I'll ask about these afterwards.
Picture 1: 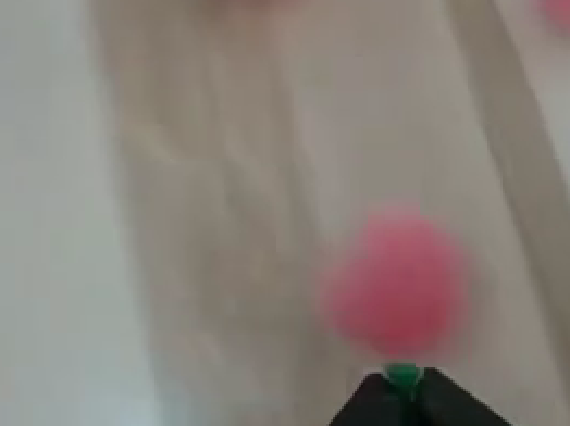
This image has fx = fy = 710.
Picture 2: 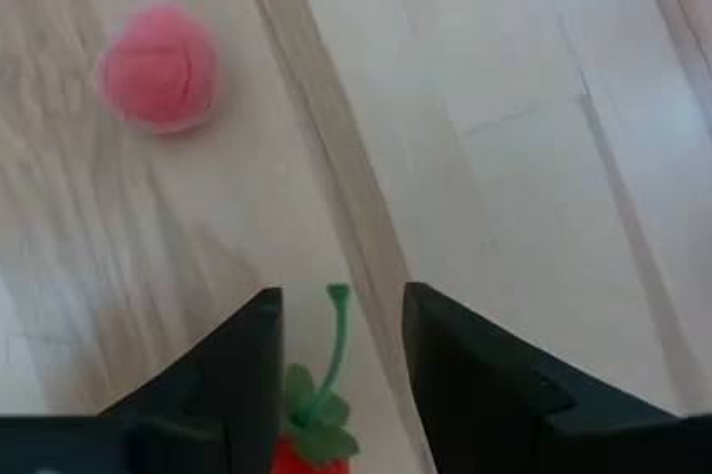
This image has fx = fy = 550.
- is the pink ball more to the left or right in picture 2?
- left
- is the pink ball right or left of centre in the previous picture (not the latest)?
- right
